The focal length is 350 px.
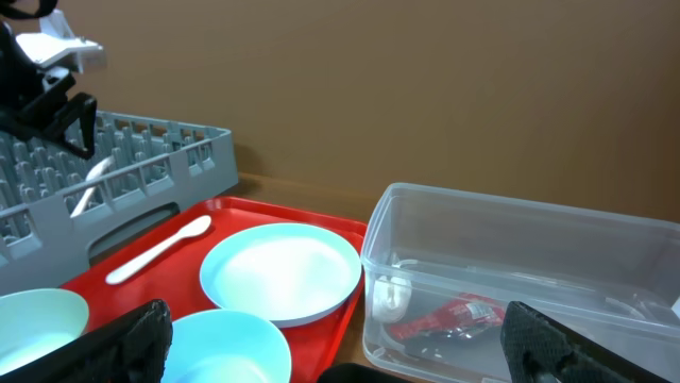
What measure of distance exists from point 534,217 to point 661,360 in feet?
0.583

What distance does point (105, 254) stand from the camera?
1.411 feet

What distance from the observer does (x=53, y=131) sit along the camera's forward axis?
326 millimetres

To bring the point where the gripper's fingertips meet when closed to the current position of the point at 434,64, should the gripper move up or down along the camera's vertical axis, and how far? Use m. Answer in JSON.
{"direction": "up", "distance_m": 0.229}

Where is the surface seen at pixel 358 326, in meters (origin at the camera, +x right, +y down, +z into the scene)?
(0.022, 0.135, 0.343)

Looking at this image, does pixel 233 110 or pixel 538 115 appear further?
pixel 233 110

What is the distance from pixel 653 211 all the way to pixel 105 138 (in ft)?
3.240

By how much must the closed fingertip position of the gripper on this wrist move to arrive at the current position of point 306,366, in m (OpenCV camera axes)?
(-0.026, 0.118, 0.204)

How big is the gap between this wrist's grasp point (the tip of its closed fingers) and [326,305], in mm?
283

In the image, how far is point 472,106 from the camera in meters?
0.534

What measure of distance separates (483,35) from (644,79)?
214 millimetres

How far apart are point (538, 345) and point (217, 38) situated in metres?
0.689

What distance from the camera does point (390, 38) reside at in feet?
1.759

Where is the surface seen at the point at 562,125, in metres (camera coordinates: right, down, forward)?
(0.333, -0.096, 0.503)

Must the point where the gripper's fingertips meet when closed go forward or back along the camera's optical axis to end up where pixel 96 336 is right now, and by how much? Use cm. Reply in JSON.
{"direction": "back", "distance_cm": 2.5}

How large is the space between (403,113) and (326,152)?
0.158 meters

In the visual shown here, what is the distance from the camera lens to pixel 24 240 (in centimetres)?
35.0

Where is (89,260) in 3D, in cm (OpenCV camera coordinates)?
(-29.8, 8.4, 41.2)

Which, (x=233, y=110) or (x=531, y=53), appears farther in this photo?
(x=233, y=110)

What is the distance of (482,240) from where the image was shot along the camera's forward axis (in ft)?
1.373

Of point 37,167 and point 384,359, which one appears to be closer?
point 384,359

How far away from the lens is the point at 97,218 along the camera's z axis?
1.361ft

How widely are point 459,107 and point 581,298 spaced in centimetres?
30.7

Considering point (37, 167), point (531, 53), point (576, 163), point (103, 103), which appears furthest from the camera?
point (103, 103)

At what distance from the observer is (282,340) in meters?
0.268

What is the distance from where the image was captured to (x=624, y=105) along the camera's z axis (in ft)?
1.545

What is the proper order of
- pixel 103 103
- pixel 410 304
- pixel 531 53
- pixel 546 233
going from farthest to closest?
pixel 103 103 > pixel 531 53 > pixel 546 233 > pixel 410 304
